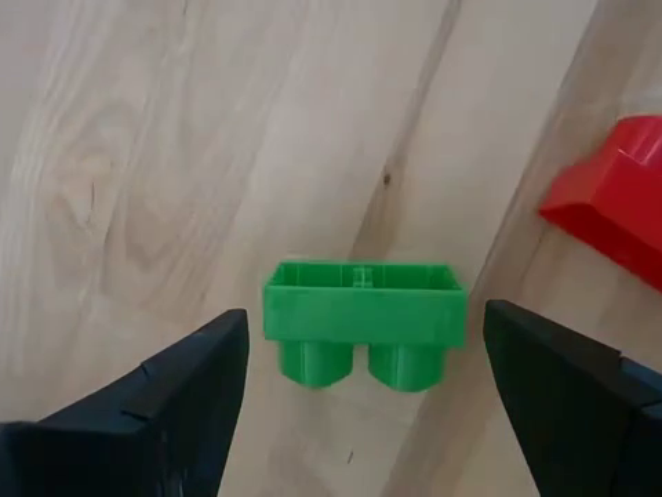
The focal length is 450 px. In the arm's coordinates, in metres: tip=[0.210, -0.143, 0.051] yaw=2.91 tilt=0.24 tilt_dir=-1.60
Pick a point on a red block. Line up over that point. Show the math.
Red block: pixel (654, 207)
Where the gripper would land: (351, 313)
Offset right in the picture ≈ 0.083 m
Offset up in the picture ≈ 0.030 m
Picture right, in the arm's axes = (cos(yaw), sin(yaw)) = (cos(2.91), sin(2.91)) = (-0.973, 0.230)
Picture up, in the arm's axes = (-sin(yaw), cos(yaw)) = (-0.230, -0.973)
Move = offset right × picture right + offset up × picture up = 0.083 × (-0.973, 0.230) + 0.030 × (-0.230, -0.973) = (-0.088, -0.010) m
New position = tip + move = (0.210, -0.143) + (-0.088, -0.010) = (0.122, -0.153) m
Distance to move = √((-0.088)² + (-0.010)²) = 0.089 m
Lined up before moving (within 0.02 m)? 0.089 ≥ 0.02, so no
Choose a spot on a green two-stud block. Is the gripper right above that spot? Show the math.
Green two-stud block: pixel (366, 307)
Where the gripper would land: (351, 313)
Offset right in the picture ≈ 0.004 m
Offset up in the picture ≈ 0.002 m
Picture right, in the arm's axes = (cos(yaw), sin(yaw)) = (cos(2.91), sin(2.91)) = (-0.973, 0.230)
Picture up, in the arm's axes = (-sin(yaw), cos(yaw)) = (-0.230, -0.973)
Move = offset right × picture right + offset up × picture up = 0.004 × (-0.973, 0.230) + 0.002 × (-0.230, -0.973) = (-0.004, -0.001) m
New position = tip + move = (0.210, -0.143) + (-0.004, -0.001) = (0.206, -0.144) m
Distance to move = √((-0.004)² + (-0.001)²) = 0.004 m
Lined up (within 0.02 m)? 0.004 < 0.02, so yes
